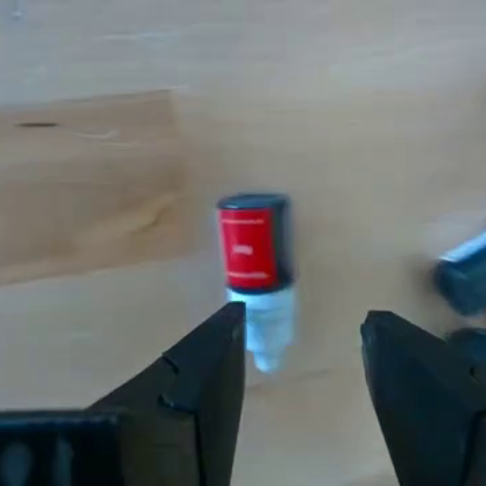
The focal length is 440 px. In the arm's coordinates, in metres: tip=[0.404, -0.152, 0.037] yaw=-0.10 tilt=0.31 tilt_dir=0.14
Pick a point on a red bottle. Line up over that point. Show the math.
Red bottle: pixel (253, 276)
Going straight down, the gripper lands at: (292, 306)
Error right in the image ≈ -0.011 m
Error up in the image ≈ 0.010 m
Image right, in the arm's axes = (cos(yaw), sin(yaw)) = (cos(-0.10), sin(-0.10)) = (0.995, -0.100)
Image up, in the arm's axes = (-sin(yaw), cos(yaw)) = (0.100, 0.995)
Move = error right × image right + error up × image up = -0.011 × (0.995, -0.100) + 0.010 × (0.100, 0.995) = (-0.010, 0.011) m
New position = tip + move = (0.404, -0.152) + (-0.010, 0.011) = (0.394, -0.141) m
Distance to move = √((-0.010)² + 0.011²) = 0.015 m
Lined up already (within 0.02 m)? 0.015 < 0.02, so yes
